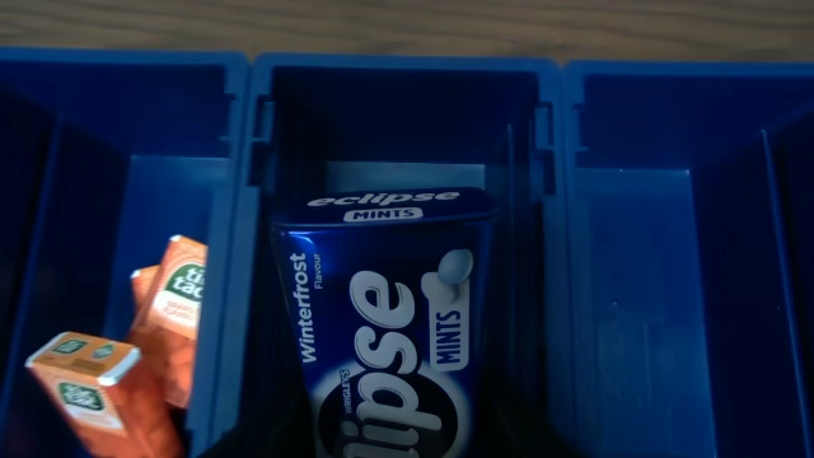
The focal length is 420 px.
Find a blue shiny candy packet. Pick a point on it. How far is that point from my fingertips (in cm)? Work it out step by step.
Where the fingertips would meet: at (406, 361), depth ≈ 9.9 cm
Blue shiny candy packet: at (383, 252), depth ≈ 6.6 cm
Forward = object depth − fingertip depth = 6.6 − 9.9 = -3.3 cm
Right of the fingertips ≈ -0.4 cm
Down from the fingertips ≈ -2.7 cm
Straight-line distance = √(forward² + right² + down²) = √((-3.3)² + (-0.4)² + (-2.7)²) = 4.3 cm
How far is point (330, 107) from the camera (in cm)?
15.9
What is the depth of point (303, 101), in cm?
15.5
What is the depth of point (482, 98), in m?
0.151
